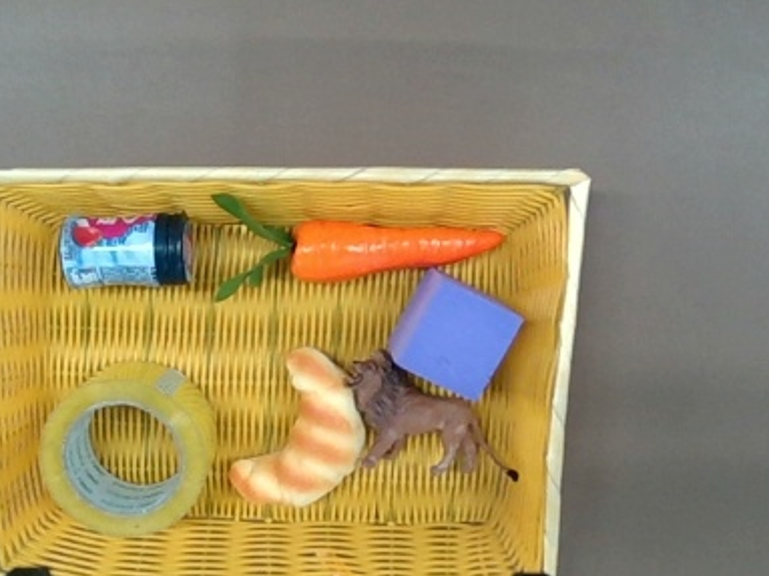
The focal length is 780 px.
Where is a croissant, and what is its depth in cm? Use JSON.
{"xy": [298, 474], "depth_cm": 52.9}
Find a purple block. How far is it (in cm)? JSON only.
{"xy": [452, 336], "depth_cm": 48.6}
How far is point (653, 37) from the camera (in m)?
0.520
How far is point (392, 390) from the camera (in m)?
0.523
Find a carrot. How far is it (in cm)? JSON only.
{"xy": [324, 249], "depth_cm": 50.5}
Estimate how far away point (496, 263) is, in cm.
54.0
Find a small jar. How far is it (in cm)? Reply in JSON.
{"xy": [127, 249], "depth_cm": 49.2}
